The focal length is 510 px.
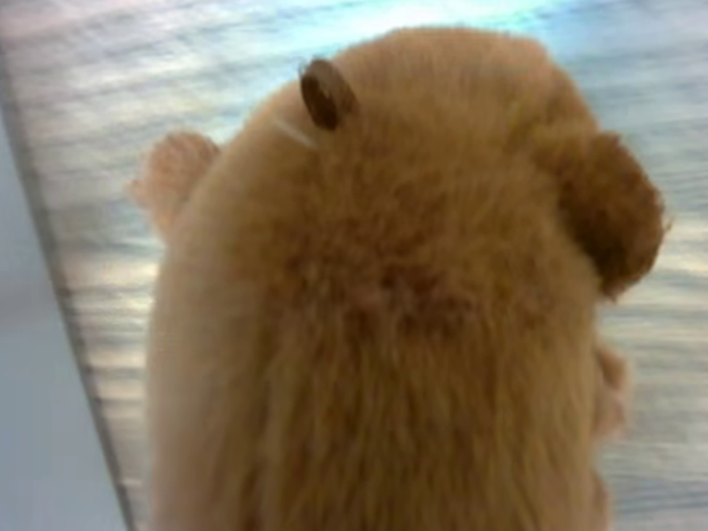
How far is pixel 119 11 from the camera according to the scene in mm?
118

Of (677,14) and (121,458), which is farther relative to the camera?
(121,458)

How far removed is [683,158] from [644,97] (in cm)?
1.7

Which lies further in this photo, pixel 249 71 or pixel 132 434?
pixel 132 434

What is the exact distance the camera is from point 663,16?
10.0 cm

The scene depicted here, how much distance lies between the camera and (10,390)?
0.141 metres

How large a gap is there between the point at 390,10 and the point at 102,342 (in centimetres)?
11.2

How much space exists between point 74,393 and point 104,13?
0.099 metres

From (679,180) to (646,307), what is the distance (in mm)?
31

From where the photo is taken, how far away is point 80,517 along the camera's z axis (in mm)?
152

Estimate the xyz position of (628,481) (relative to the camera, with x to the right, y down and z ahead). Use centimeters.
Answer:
(7.4, 5.8, 13.0)

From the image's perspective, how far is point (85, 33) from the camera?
12.0cm

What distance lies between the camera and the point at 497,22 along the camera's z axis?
10.5 cm

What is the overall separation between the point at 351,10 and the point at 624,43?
0.193ft

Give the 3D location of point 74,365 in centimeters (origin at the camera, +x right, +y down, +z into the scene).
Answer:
(-7.6, 2.7, 14.5)

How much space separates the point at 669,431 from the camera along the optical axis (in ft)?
0.409

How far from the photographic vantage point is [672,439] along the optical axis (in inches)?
4.92

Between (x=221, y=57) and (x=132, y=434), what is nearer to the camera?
(x=221, y=57)

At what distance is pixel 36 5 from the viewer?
0.120 metres

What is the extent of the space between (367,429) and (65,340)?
117 millimetres

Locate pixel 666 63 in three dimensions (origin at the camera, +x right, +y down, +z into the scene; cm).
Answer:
(6.7, -4.3, 10.2)
